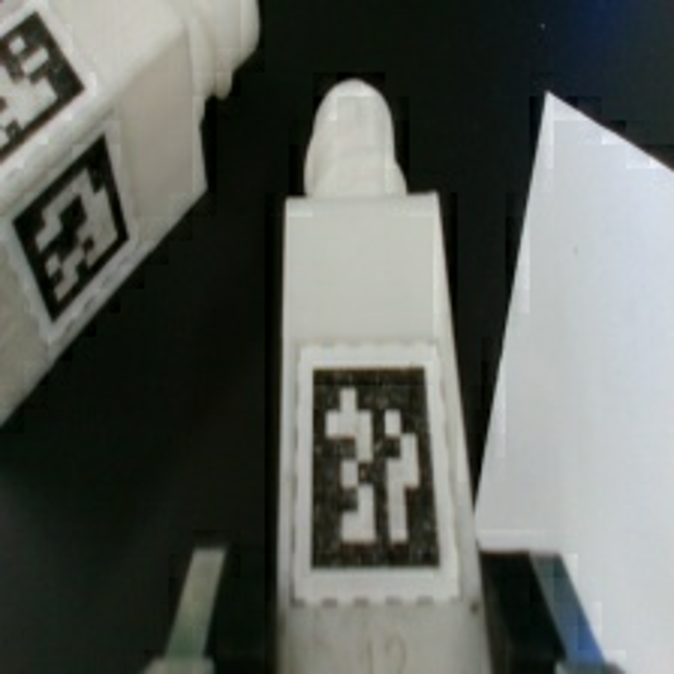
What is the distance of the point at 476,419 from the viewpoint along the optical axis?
0.376 ft

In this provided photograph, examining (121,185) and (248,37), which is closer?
(121,185)

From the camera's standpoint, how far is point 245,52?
0.428 feet

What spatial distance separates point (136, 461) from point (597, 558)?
10.1cm

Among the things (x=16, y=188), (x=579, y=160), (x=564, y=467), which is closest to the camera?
(x=16, y=188)

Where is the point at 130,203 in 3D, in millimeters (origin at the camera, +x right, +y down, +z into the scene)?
(-48, -16, 108)

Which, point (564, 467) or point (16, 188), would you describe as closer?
point (16, 188)

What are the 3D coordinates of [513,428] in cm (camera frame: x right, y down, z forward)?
(4.1, 1.3, 11.5)

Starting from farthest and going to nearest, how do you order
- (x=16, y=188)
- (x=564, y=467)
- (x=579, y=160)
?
(x=579, y=160) → (x=564, y=467) → (x=16, y=188)

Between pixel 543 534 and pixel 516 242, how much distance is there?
0.049 m

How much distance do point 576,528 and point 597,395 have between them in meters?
0.023

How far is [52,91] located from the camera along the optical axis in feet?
0.308

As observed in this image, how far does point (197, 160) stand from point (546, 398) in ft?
0.308

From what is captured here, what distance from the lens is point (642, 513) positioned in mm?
110

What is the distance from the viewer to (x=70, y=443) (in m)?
0.101

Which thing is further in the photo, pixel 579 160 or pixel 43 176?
pixel 579 160

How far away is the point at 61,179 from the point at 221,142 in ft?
0.159

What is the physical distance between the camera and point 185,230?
0.123 m

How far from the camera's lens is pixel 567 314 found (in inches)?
5.06

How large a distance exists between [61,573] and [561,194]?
0.140 meters

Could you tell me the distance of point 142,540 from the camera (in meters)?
0.096

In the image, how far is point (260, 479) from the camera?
103mm

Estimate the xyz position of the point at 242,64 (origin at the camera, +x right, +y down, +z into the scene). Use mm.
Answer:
(-31, -46, 146)
